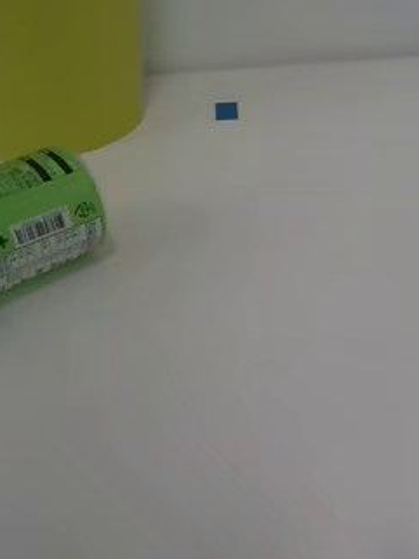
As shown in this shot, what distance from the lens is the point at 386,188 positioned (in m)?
0.463

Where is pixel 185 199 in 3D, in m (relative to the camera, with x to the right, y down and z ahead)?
(-0.016, -0.053, 0.467)

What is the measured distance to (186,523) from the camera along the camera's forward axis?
0.840 ft

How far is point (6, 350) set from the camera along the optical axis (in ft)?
1.137

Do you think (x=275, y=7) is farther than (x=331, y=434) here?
Yes

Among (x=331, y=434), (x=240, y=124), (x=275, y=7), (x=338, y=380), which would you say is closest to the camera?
(x=331, y=434)

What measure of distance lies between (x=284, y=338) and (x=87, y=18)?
279 mm

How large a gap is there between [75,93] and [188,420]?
0.298 meters

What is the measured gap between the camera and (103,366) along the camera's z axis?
333 mm

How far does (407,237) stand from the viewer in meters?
0.412

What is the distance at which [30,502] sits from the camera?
268 mm

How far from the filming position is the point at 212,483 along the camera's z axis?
0.890ft

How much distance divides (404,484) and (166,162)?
321mm

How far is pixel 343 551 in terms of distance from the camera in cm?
24.2

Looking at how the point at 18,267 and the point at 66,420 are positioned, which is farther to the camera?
the point at 18,267

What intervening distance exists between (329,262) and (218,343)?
94 mm

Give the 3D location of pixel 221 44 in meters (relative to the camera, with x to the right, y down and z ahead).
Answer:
(0.012, -0.221, 0.664)

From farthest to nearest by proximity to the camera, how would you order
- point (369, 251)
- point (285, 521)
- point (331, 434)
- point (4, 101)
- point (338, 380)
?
1. point (4, 101)
2. point (369, 251)
3. point (338, 380)
4. point (331, 434)
5. point (285, 521)

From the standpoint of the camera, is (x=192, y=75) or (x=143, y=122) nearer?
(x=143, y=122)

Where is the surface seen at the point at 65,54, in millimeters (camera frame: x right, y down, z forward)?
(-100, -154, 487)

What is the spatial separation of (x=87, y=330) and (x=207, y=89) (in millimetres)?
345

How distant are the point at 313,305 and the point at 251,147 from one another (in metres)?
0.203

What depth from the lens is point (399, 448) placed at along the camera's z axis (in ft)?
0.919
